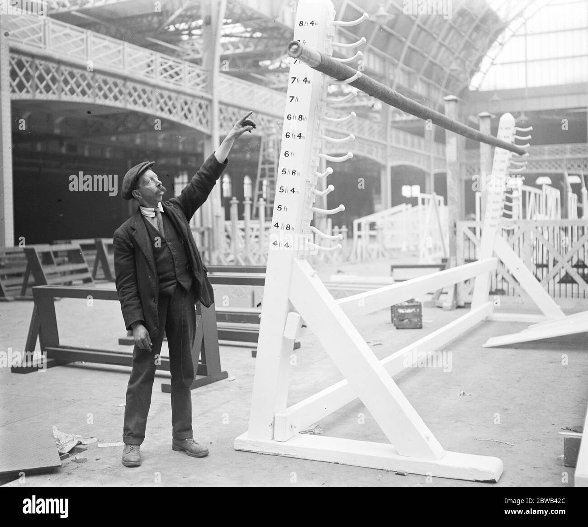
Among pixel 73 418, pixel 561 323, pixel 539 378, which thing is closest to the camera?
pixel 73 418

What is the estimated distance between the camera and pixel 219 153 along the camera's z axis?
142 inches

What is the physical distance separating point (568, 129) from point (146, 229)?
3490 centimetres

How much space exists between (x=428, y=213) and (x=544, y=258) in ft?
18.7

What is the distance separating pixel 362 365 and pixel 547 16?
1224 inches

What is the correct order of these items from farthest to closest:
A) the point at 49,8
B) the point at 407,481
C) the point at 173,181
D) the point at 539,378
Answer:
the point at 173,181
the point at 49,8
the point at 539,378
the point at 407,481

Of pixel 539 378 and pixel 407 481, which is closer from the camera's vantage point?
pixel 407 481

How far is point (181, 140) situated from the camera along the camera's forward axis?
22.4 meters

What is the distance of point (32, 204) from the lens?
23422 millimetres

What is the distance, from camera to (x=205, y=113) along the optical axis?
17297mm

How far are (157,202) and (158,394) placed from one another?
217 centimetres

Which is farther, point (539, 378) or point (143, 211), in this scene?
point (539, 378)

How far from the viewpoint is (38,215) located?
23.3 meters

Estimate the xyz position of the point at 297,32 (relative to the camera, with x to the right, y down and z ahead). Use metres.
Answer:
(0.02, -1.29, 3.52)

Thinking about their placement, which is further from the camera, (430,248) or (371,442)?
(430,248)

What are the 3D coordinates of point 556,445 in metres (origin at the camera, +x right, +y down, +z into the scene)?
(1.53, 1.06, 3.67)

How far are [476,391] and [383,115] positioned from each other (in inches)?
976

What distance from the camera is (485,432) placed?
3.95m

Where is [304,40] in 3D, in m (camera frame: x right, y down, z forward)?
(0.06, -1.25, 3.51)

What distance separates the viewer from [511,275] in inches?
462

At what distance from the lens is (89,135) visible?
2053 centimetres

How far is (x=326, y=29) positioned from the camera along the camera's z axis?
11.6 feet
